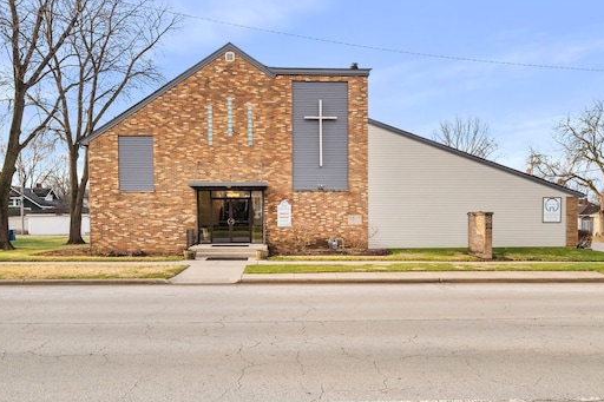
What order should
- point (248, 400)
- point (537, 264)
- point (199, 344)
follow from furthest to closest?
point (537, 264), point (199, 344), point (248, 400)

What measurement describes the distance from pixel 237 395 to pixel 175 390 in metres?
0.67

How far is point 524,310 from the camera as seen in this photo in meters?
8.78

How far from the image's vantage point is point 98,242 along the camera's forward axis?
19434 mm

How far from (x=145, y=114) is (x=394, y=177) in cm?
1178

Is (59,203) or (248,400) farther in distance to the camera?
(59,203)

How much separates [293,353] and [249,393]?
1.45 metres

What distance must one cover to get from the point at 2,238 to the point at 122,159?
31.2 ft

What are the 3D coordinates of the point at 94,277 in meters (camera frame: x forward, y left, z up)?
(12.56, 5.74, -2.12)

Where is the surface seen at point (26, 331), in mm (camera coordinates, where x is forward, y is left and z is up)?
(7115, 4309, -2045)

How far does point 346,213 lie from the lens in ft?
66.1

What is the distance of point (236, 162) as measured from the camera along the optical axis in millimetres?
19703

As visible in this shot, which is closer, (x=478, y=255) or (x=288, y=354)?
(x=288, y=354)

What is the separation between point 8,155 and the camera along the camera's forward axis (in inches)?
961

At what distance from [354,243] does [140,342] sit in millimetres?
14344

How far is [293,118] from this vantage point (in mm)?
20024

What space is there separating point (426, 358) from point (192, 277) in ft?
28.9

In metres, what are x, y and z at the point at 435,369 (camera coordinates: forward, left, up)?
(5.35, -1.59, -2.00)

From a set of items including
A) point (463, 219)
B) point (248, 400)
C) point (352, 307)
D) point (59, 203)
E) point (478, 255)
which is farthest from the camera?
point (59, 203)

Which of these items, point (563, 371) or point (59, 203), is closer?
point (563, 371)

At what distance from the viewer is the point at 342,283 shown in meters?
12.6

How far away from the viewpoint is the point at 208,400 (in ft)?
14.6

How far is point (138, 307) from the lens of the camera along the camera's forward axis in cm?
917
